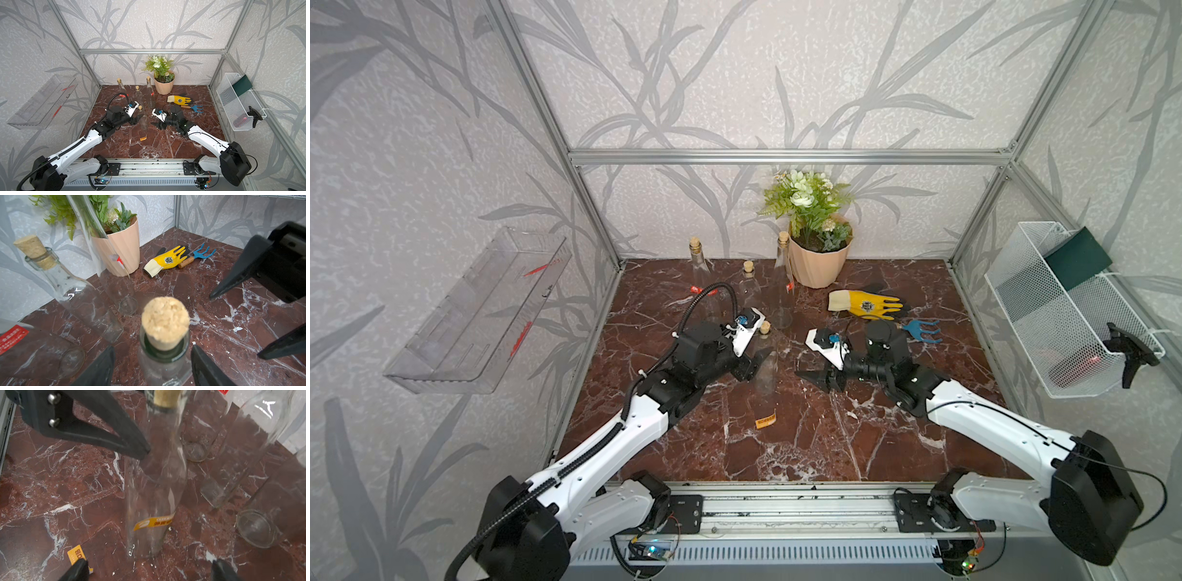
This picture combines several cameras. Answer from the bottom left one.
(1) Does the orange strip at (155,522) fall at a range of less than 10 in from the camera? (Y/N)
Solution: Y
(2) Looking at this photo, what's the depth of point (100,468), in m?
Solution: 0.382 m
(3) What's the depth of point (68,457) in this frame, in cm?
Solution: 38.9 cm
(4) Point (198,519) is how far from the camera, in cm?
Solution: 34.2 cm
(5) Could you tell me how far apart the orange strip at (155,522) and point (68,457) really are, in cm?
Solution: 29.7 cm
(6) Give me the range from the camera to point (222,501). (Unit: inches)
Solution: 13.4 in
